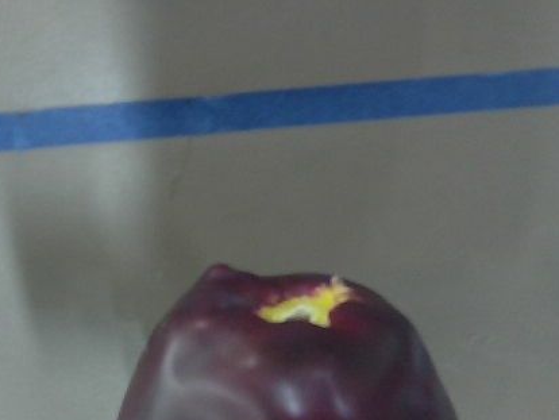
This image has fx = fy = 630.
**what is distance of point (328, 146) to the camera
(Unit: m) No need to be exact. Leave out the unit.**
0.18

**Estimate the camera's range to point (172, 80). (Unit: m) No need to be exact. Leave out the unit.**
0.17

**how far is it point (49, 35) to point (486, 161)
(Unit: m) No need to be exact. Leave out the unit.**
0.13

**What is the distance between the camera and point (486, 161)? (Unit: m) No need to be exact. Leave out the unit.**
0.19

